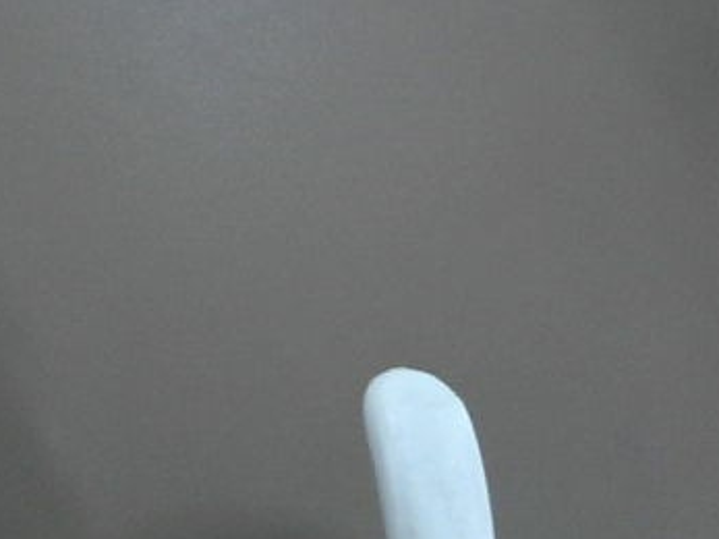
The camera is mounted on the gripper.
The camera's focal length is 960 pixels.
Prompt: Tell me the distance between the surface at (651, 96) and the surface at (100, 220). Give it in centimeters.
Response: 19.5 cm.

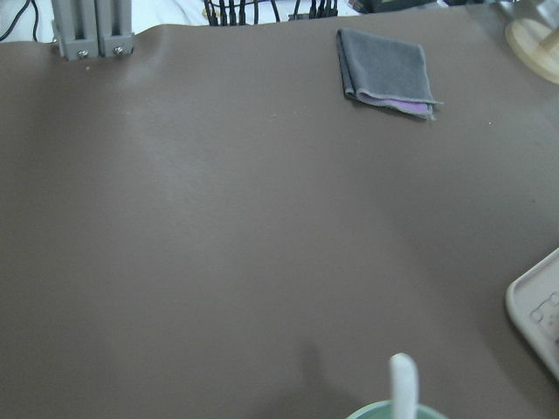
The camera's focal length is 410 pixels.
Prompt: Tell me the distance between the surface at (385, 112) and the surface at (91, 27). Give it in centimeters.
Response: 32.8 cm.

